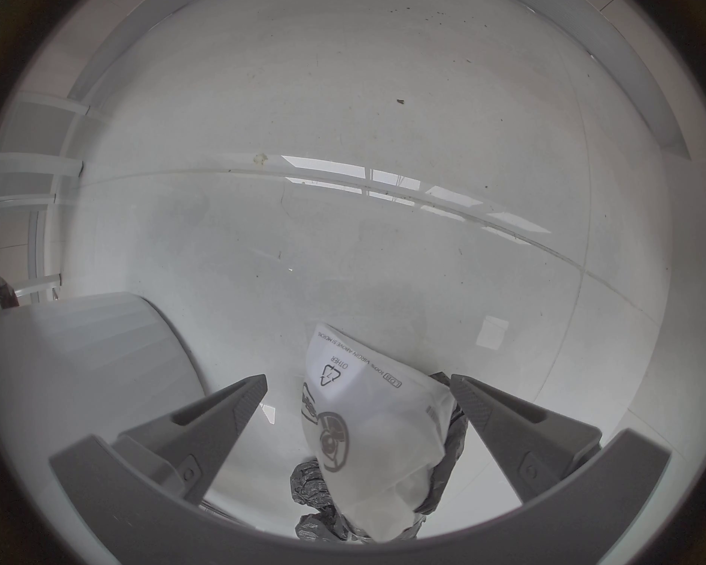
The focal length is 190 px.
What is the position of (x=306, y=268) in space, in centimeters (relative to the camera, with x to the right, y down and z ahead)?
(-2.7, -0.8, 11.1)

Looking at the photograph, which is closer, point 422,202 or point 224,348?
point 422,202

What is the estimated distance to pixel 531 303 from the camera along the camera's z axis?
0.347 feet

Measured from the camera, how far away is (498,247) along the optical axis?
4.05 inches

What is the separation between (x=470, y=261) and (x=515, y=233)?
0.132 ft

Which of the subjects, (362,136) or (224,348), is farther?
(224,348)

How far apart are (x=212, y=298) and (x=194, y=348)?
53 mm

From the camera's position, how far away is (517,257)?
0.10 metres

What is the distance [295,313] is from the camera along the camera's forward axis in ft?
0.38

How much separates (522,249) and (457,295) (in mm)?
57

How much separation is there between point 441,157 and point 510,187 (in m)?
0.05

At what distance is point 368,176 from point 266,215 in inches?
2.52

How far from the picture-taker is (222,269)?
11.4 centimetres

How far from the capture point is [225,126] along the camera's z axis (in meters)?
0.10

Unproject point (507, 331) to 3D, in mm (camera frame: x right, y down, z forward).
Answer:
(106, 34, 109)

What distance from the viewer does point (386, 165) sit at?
0.10 metres

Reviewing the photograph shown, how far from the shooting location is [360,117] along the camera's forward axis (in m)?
0.10

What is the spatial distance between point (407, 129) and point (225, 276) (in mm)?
148

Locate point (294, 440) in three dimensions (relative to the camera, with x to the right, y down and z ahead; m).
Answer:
(-0.051, 0.135, 0.133)

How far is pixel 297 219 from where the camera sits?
10.7cm
